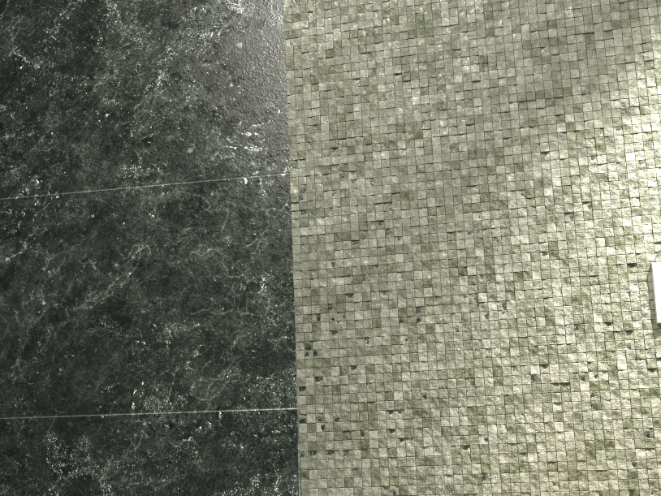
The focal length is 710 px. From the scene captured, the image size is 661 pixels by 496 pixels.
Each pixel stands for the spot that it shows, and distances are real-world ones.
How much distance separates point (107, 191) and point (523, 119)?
104 cm

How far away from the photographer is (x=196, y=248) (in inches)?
70.0

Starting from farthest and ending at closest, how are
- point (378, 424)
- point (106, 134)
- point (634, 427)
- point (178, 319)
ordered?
1. point (106, 134)
2. point (178, 319)
3. point (378, 424)
4. point (634, 427)

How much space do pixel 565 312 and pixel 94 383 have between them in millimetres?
1134

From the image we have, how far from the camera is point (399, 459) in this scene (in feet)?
5.14

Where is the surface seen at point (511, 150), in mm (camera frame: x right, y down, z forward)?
(409, -221, 1562)

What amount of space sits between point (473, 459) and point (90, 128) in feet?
4.10

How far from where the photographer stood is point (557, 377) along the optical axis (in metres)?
1.48

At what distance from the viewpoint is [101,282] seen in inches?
72.7

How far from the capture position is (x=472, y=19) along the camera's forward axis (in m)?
1.63

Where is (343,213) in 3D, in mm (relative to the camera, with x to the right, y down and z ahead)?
(33, -80, 1672)

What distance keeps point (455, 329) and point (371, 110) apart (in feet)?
1.81

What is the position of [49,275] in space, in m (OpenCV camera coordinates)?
(-0.69, 0.07, 1.89)

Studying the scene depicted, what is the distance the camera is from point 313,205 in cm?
169

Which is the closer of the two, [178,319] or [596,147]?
[596,147]

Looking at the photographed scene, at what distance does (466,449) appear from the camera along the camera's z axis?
1526 millimetres

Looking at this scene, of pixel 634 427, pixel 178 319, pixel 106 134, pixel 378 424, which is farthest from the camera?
pixel 106 134

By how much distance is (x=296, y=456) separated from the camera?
164 cm

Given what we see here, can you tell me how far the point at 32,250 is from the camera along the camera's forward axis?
1916 mm

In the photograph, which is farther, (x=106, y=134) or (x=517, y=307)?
(x=106, y=134)

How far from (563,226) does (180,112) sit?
0.98 meters

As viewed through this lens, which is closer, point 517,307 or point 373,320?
point 517,307

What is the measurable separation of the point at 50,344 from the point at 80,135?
53 cm
